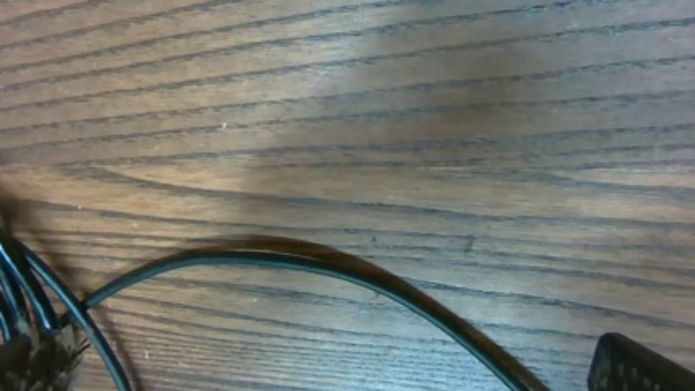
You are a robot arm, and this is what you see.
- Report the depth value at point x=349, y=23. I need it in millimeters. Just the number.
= 142
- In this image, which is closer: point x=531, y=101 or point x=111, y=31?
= point x=531, y=101
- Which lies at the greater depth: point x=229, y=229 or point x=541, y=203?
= point x=229, y=229
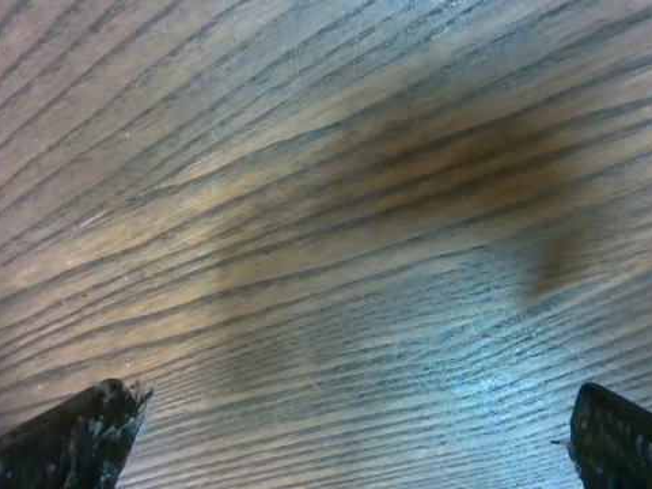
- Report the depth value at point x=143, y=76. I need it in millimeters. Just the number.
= 122
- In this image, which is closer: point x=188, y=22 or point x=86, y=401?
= point x=86, y=401
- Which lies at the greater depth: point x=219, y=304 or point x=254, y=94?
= point x=219, y=304
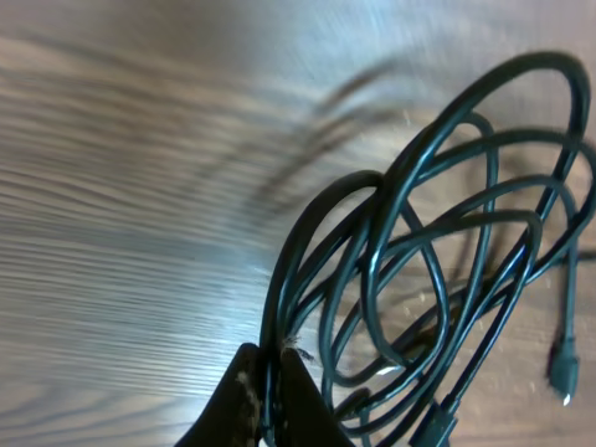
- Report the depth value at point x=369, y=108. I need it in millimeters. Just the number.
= 162
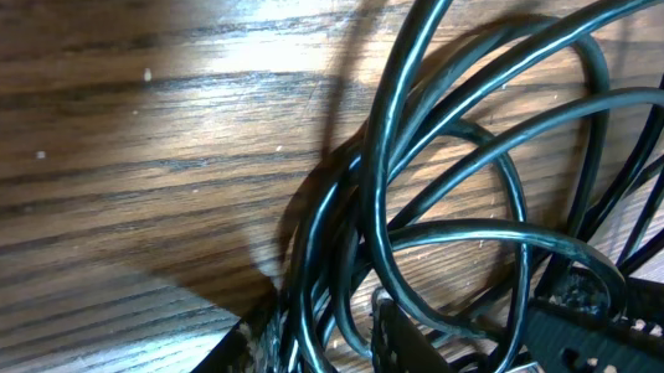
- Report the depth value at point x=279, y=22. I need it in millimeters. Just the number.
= 66
